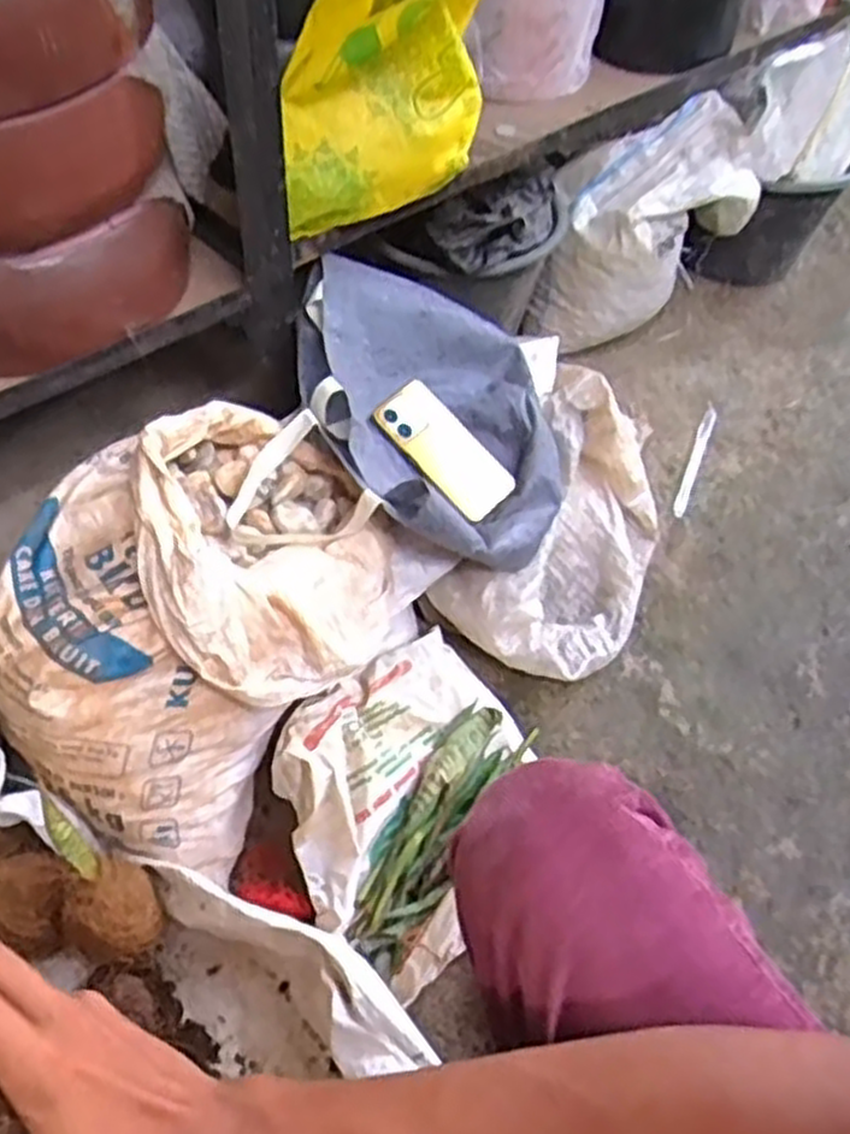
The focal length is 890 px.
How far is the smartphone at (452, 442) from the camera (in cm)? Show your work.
Edge pixels: (390, 396), (496, 507)
Physical size across the view: about 17.3 cm
Size in pixels = sqrt((496 - 390)^2 + (507 - 396)^2) = 153 px
Depth = focal length * physical size / size in pixels = 890 * 17.3 / 153 = 100.6 cm
